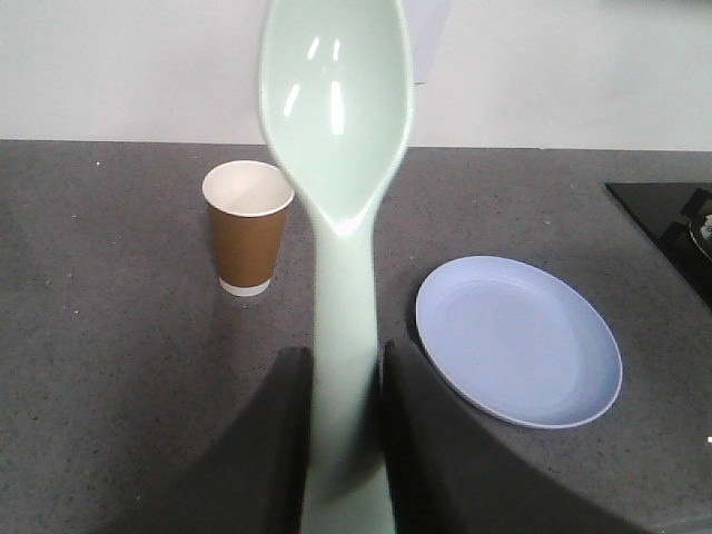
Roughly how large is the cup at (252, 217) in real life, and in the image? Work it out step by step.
Actual span ≈ 14.2 cm
Edges: (242, 160), (266, 287)
Span in pixels = sqrt((266 - 242)^2 + (287 - 160)^2) = 129 px
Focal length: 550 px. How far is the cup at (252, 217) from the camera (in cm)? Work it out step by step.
Depth = focal length * actual span / span in pixels = 550 * 14.2 / 129 = 60.5 cm
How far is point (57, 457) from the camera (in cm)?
45.2
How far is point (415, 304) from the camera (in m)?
0.64
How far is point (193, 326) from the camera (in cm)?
56.8
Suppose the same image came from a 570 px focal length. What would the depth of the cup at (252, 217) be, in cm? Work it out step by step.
Depth = focal length * actual span / span in pixels = 570 * 14.2 / 129 = 62.7 cm
